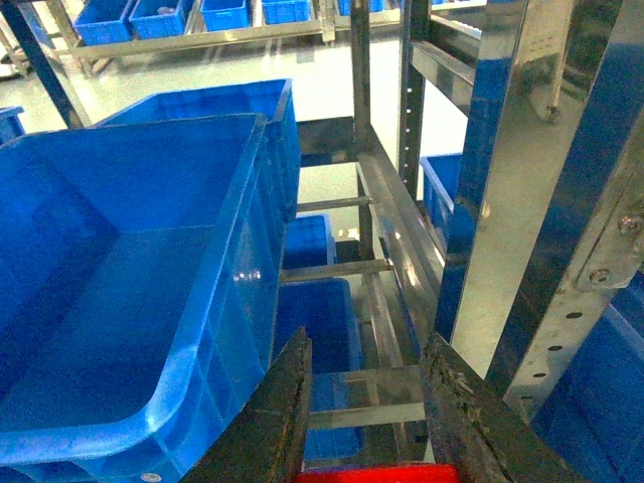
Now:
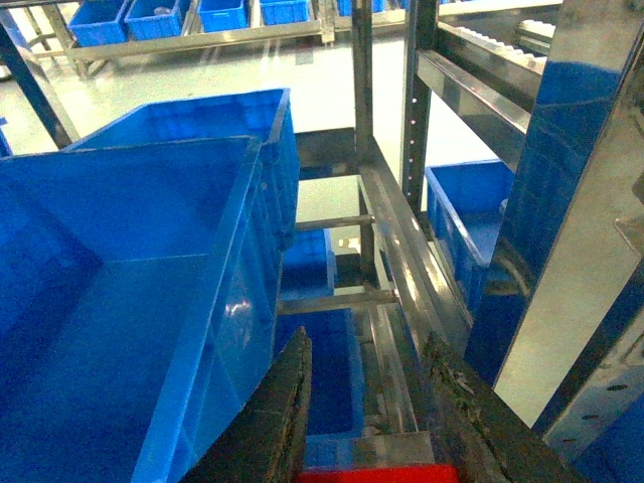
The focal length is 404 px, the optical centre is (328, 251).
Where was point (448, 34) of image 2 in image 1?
[441, 26]
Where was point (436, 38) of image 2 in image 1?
[429, 30]
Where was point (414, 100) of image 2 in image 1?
[409, 90]
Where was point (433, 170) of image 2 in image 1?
[429, 159]
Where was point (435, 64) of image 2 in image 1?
[428, 54]
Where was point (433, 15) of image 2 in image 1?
[426, 8]
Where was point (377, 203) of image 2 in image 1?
[375, 187]
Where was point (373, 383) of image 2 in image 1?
[371, 360]
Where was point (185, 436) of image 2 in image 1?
[210, 325]
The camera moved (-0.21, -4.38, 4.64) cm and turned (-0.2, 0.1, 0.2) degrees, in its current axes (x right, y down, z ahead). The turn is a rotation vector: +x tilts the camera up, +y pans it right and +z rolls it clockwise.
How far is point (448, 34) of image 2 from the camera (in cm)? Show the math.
Same point in image 1: (441, 26)
Lens distortion: small
Corrected for the turn = (441, 26) rotated by (0.2, -0.1, -0.2) degrees = (440, 24)
Disparity in y = 24 - 34 = -10 px
Pixels from centre = 24 - 251 = -227 px
Depth = (focal length * move down - pixels from centre * move ahead) / disparity = (404 * (-4.38) - (-227) * 4.64) / (-10) = (-1769.52 - (-1053.28)) / (-10) = -716.24 / (-10) = 71.6 cm
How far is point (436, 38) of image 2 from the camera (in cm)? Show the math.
Same point in image 1: (429, 30)
Lens distortion: small
Corrected for the turn = (429, 30) rotated by (0.2, -0.1, -0.2) degrees = (428, 28)
Disparity in y = 28 - 38 = -10 px
Pixels from centre = 28 - 251 = -223 px
Depth = (focal length * move down - pixels from centre * move ahead) / disparity = (404 * (-4.38) - (-223) * 4.64) / (-10) = (-1769.52 - (-1034.72)) / (-10) = -734.8 / (-10) = 73.5 cm
